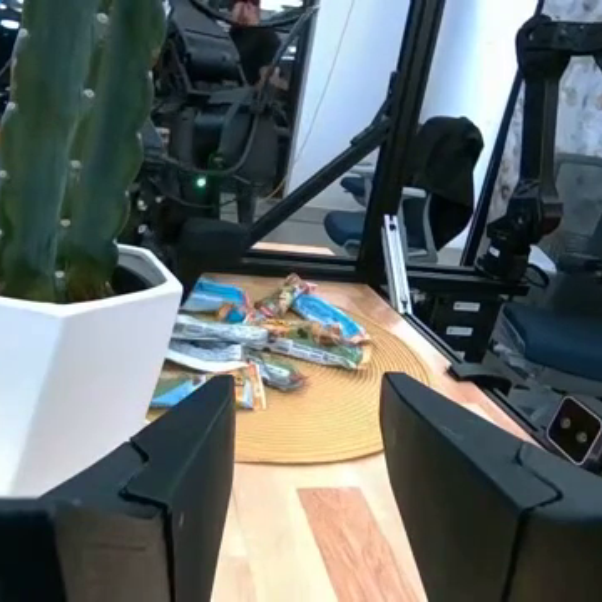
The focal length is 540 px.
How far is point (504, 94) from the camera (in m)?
3.083
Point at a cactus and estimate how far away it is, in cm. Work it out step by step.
Location: (89, 40)
Opposite edges: (1, 133), (141, 158)
Span in the image = √((141 - 1)² + (158 - 133)²) = 142 px
Real span ≈ 6.7 cm
Distance = focal length · real span / span in the image = 540 · 6.7 / 142 = 25.5 cm
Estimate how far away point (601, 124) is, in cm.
240.6
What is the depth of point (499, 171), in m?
3.073
